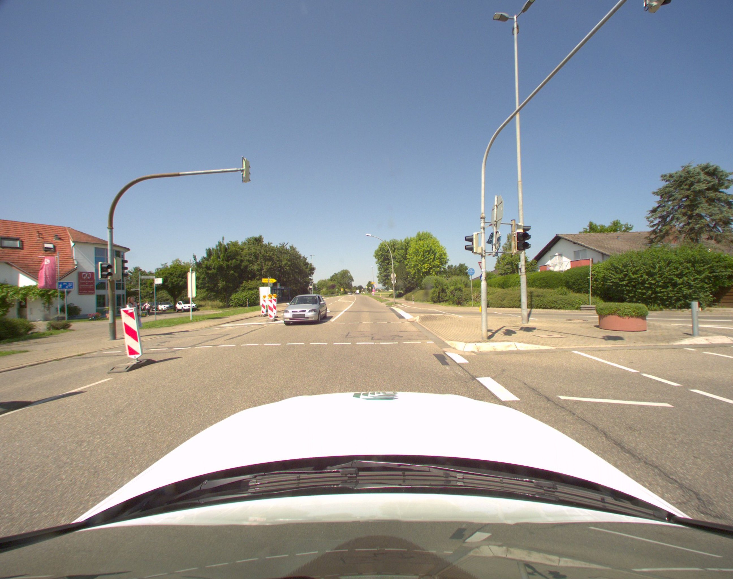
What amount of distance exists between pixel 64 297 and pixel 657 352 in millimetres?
42483

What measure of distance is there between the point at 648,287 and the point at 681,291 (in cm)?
119

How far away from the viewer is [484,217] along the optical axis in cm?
786

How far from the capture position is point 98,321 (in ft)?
85.2

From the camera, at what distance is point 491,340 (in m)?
7.25

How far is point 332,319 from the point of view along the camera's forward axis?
14.6m

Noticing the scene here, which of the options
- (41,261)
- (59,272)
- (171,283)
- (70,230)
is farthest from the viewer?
(171,283)

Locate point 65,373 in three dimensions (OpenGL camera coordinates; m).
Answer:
(-6.45, -1.77, -5.78)

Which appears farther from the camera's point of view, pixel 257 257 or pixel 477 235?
pixel 257 257

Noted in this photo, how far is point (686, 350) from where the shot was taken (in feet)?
20.7

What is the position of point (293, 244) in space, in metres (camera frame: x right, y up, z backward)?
(-16.82, 9.12, -58.85)

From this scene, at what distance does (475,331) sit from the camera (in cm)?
973

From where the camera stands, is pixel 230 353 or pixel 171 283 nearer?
pixel 230 353

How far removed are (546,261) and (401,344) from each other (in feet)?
111

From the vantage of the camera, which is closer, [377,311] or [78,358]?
[78,358]

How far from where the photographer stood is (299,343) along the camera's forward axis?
7864 mm

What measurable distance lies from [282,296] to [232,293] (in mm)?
18891

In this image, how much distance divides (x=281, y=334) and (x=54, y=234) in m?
38.2

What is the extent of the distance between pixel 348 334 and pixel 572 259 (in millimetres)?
30478

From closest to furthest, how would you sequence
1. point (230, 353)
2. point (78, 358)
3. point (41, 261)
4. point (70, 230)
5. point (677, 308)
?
point (230, 353)
point (78, 358)
point (677, 308)
point (41, 261)
point (70, 230)

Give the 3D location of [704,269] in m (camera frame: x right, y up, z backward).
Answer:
(16.22, 0.91, -13.37)

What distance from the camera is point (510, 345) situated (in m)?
6.94

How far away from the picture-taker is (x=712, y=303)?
13.8 meters
